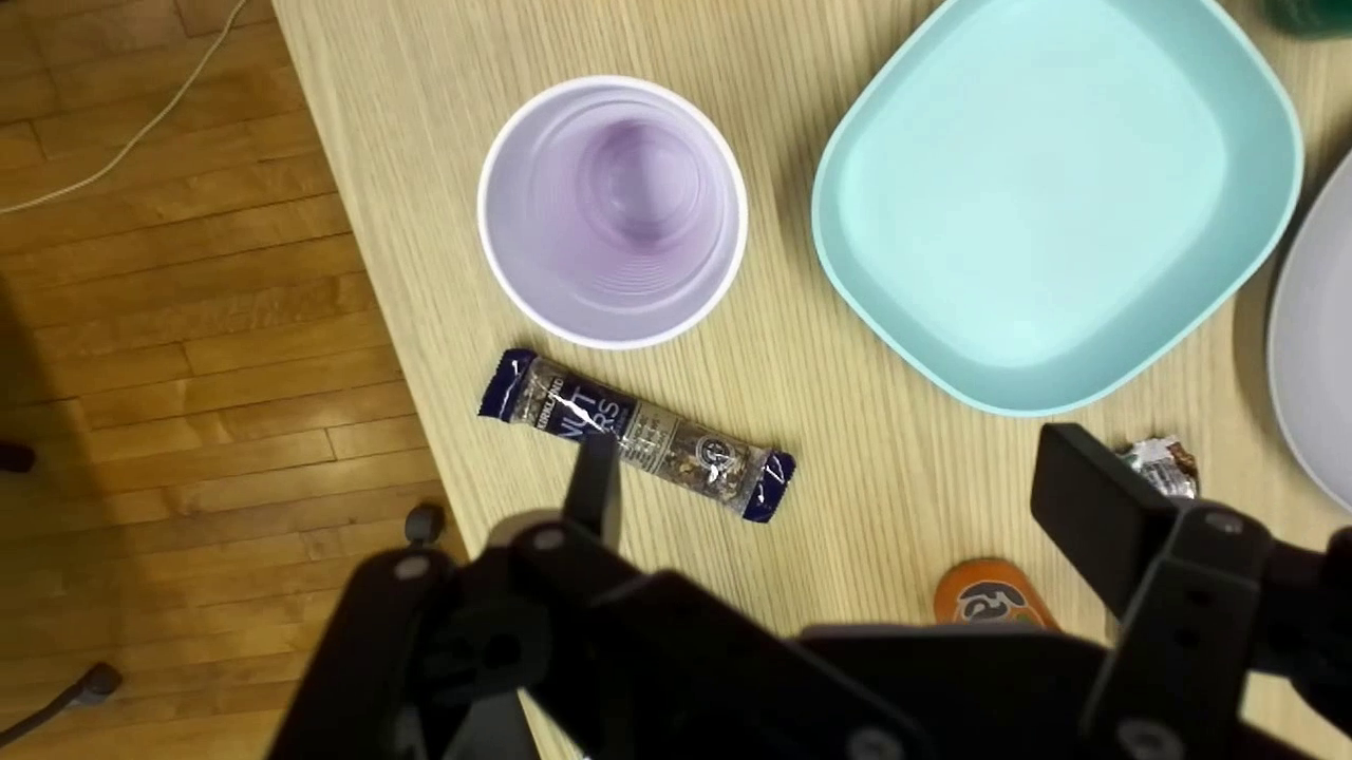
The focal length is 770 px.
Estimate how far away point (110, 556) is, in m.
1.365
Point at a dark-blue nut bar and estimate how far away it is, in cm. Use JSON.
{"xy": [687, 455], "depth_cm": 40.4}
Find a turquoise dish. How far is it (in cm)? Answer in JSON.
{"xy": [1035, 190], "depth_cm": 37.0}
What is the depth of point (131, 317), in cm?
120.2
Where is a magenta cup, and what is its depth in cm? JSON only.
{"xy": [613, 212], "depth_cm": 38.3}
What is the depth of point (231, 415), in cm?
124.9
